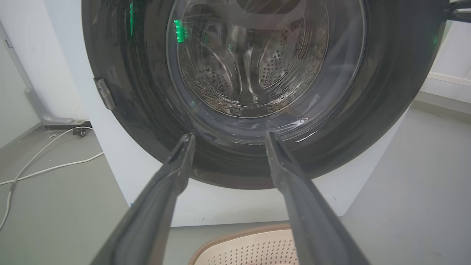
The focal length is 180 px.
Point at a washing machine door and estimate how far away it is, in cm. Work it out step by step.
Pixel: (386, 92)
Edges: (100, 94), (416, 94)
Apparent size = 416 - 100 = 316 px
Physical size ≈ 48.8 cm
Distance from the camera = focal length · physical size / apparent size = 180 · 48.8 / 316 = 27.8 cm
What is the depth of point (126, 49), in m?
0.242
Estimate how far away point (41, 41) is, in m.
0.735
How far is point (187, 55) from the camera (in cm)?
29.8
